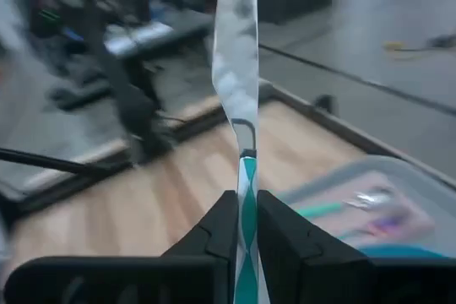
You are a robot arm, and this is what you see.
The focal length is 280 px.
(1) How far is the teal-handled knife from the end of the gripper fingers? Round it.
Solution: around 5 cm
